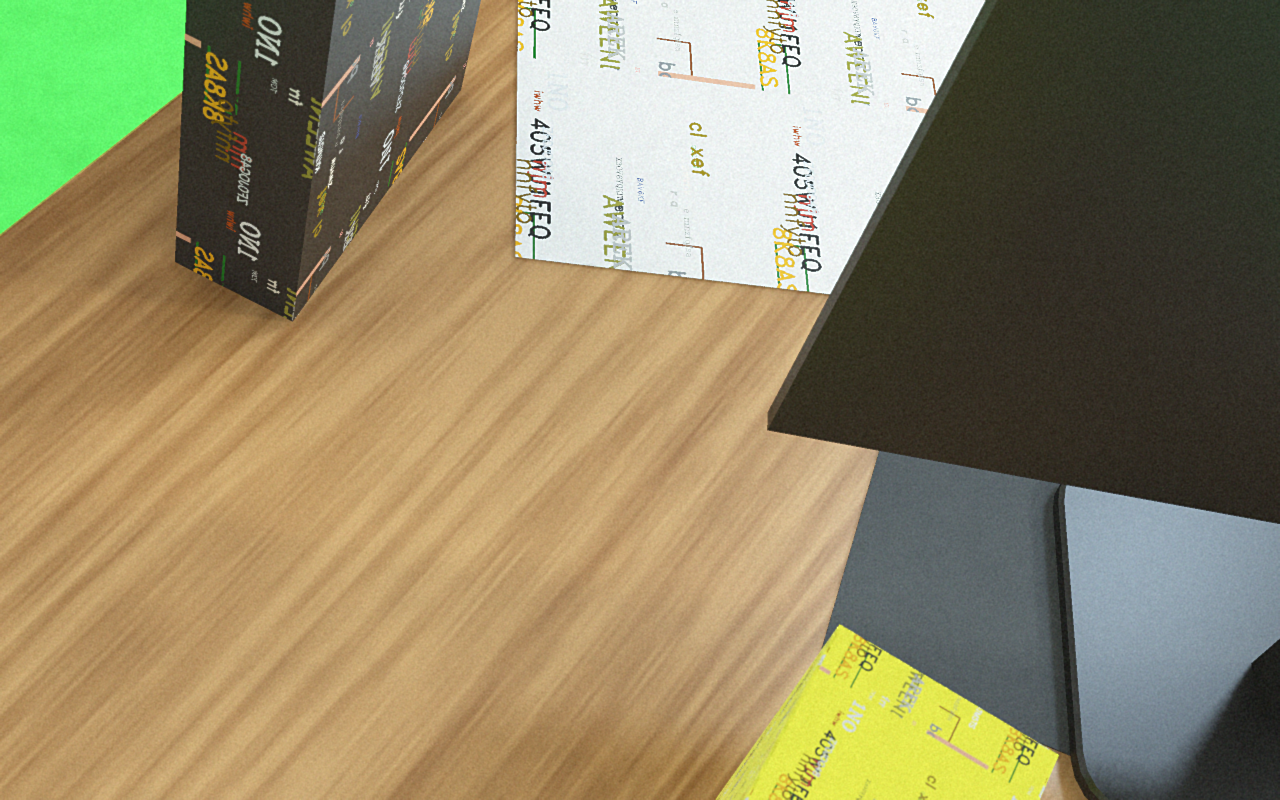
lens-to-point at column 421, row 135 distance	860 millimetres
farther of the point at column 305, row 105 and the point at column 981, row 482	the point at column 981, row 482
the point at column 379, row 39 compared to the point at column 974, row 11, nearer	the point at column 379, row 39
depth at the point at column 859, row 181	918 millimetres
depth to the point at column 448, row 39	821 millimetres
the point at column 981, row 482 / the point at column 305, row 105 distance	342 millimetres
